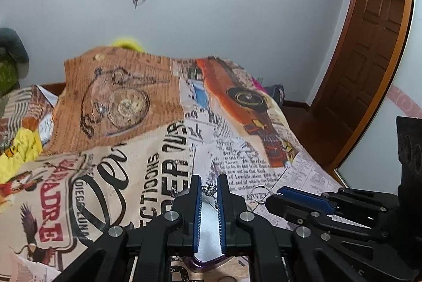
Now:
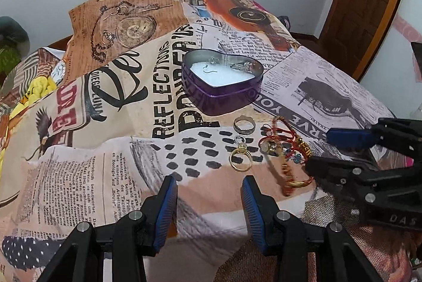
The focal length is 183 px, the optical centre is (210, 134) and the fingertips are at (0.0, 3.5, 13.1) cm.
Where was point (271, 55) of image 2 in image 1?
[266, 177]
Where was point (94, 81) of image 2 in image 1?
[78, 195]
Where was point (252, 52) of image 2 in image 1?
[246, 175]
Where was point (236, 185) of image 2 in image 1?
out of view
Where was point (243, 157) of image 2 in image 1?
out of view
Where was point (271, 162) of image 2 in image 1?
out of view
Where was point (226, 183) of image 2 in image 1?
out of view
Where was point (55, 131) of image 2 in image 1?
[42, 242]
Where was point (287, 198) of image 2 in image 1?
out of view
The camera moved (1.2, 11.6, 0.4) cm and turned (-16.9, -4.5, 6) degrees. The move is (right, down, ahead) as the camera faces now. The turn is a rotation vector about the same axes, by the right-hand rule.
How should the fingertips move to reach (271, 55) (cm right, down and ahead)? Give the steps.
In image 1: (266, 177)
Lens distortion: too large to triangulate
Estimated depth ~ 29.5 cm
Right of the camera ~ 11.2 cm
Down from the camera ~ -14.3 cm
Offset = (right, down, depth) - fingertips = (11.2, -14.3, 29.5) - (0.0, 3.5, 13.1) = (11.2, -17.8, 16.4) cm
Is that point where the fingertips would close? no
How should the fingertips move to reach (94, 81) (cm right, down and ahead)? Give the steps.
In image 1: (78, 195)
Lens distortion: too large to triangulate
Estimated depth ~ 21.9 cm
Right of the camera ~ -16.8 cm
Down from the camera ~ -7.7 cm
Offset = (right, down, depth) - fingertips = (-16.8, -7.7, 21.9) - (0.0, 3.5, 13.1) = (-16.8, -11.2, 8.8) cm
Is that point where the fingertips would close? no
